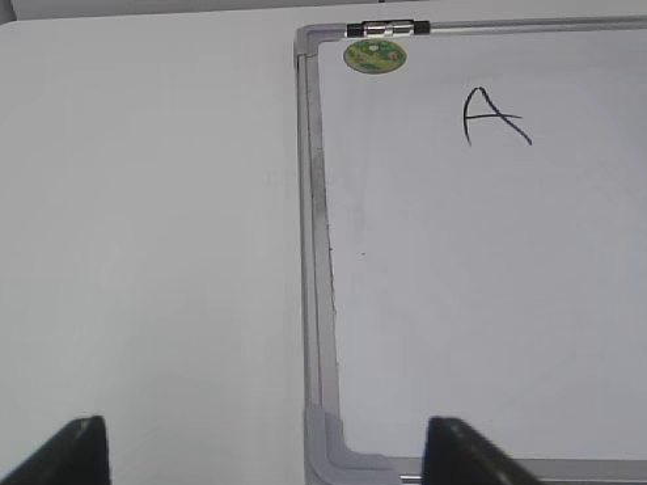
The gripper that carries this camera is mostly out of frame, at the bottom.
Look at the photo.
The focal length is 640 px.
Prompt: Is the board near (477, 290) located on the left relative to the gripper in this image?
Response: no

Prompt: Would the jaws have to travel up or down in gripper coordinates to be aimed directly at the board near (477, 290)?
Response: down

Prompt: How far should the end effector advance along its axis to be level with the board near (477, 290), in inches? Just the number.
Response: 11.8

